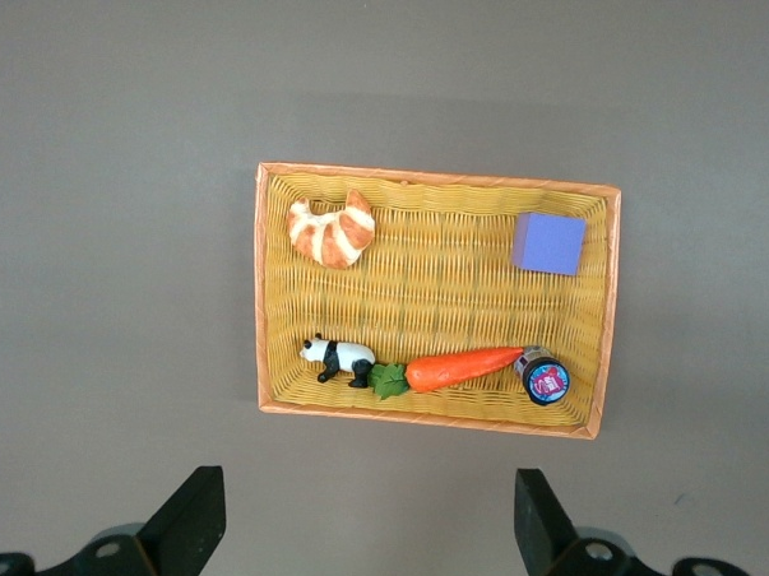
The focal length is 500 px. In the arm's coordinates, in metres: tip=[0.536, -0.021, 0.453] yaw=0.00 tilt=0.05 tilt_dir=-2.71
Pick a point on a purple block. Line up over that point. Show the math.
Purple block: pixel (547, 241)
Spot straight below the gripper: (409, 322)
Offset right in the picture ~ 0.152 m
Offset up in the picture ~ 0.095 m
Picture right, in the arm's axes = (cos(yaw), sin(yaw)) = (cos(0.00), sin(0.00)) = (1.000, 0.000)
Picture up, in the arm's axes = (-sin(yaw), cos(yaw)) = (0.000, 1.000)
Move = offset right * picture right + offset up * picture up = 0.152 * (1.000, 0.000) + 0.095 * (0.000, 1.000) = (0.152, 0.095) m
Goal = tip + move = (0.536, -0.021) + (0.152, 0.095) = (0.688, 0.074) m
Distance to move = sqrt(0.152**2 + 0.095**2) = 0.179 m
Lined up to begin with (within 0.02 m)? 0.179 >= 0.02, so no
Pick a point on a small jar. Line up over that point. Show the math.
Small jar: pixel (545, 379)
Spot straight below the gripper: (409, 322)
Offset right in the picture ~ 0.147 m
Offset up in the picture ~ -0.052 m
Picture right, in the arm's axes = (cos(yaw), sin(yaw)) = (cos(0.00), sin(0.00)) = (1.000, 0.000)
Picture up, in the arm's axes = (-sin(yaw), cos(yaw)) = (0.000, 1.000)
Move = offset right * picture right + offset up * picture up = 0.147 * (1.000, 0.000) + (-0.052) * (0.000, 1.000) = (0.147, -0.052) m
Goal = tip + move = (0.536, -0.021) + (0.147, -0.052) = (0.683, -0.073) m
Distance to move = sqrt(0.147**2 + (-0.052)**2) = 0.156 m
Lined up to begin with (within 0.02 m)? 0.156 >= 0.02, so no
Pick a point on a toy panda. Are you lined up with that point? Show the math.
Toy panda: pixel (341, 356)
Spot straight below the gripper: (409, 322)
Offset right in the picture ~ -0.082 m
Offset up in the picture ~ -0.037 m
Picture right, in the arm's axes = (cos(yaw), sin(yaw)) = (cos(0.00), sin(0.00)) = (1.000, 0.000)
Picture up, in the arm's axes = (-sin(yaw), cos(yaw)) = (0.000, 1.000)
Move = offset right * picture right + offset up * picture up = -0.082 * (1.000, 0.000) + (-0.037) * (0.000, 1.000) = (-0.082, -0.037) m
Goal = tip + move = (0.536, -0.021) + (-0.082, -0.037) = (0.454, -0.058) m
Distance to move = sqrt((-0.082)**2 + (-0.037)**2) = 0.090 m
Lined up (within 0.02 m)? 0.090 >= 0.02, so no
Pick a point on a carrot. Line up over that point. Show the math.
Carrot: pixel (443, 370)
Spot straight below the gripper: (409, 322)
Offset right in the picture ~ 0.040 m
Offset up in the picture ~ -0.055 m
Picture right, in the arm's axes = (cos(yaw), sin(yaw)) = (cos(0.00), sin(0.00)) = (1.000, 0.000)
Picture up, in the arm's axes = (-sin(yaw), cos(yaw)) = (0.000, 1.000)
Move = offset right * picture right + offset up * picture up = 0.040 * (1.000, 0.000) + (-0.055) * (0.000, 1.000) = (0.040, -0.055) m
Goal = tip + move = (0.536, -0.021) + (0.040, -0.055) = (0.576, -0.076) m
Distance to move = sqrt(0.040**2 + (-0.055)**2) = 0.068 m
Lined up to begin with (within 0.02 m)? 0.068 >= 0.02, so no
